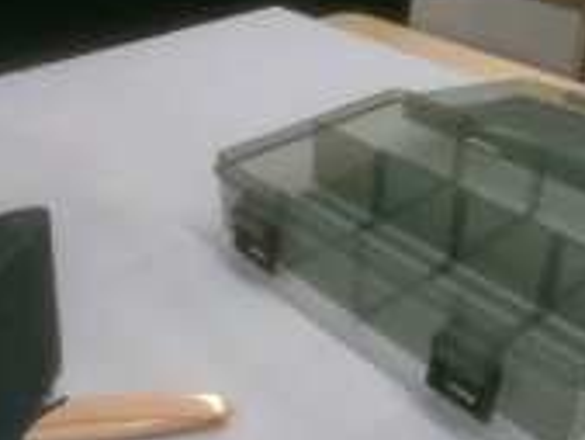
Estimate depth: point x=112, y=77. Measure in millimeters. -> 545 mm
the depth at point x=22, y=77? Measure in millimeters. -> 544 mm
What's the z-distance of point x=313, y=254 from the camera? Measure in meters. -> 0.322 m
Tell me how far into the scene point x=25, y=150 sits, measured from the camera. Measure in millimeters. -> 447 mm
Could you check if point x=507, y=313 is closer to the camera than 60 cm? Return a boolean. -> true
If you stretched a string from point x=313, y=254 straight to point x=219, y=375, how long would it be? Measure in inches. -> 2.6 in
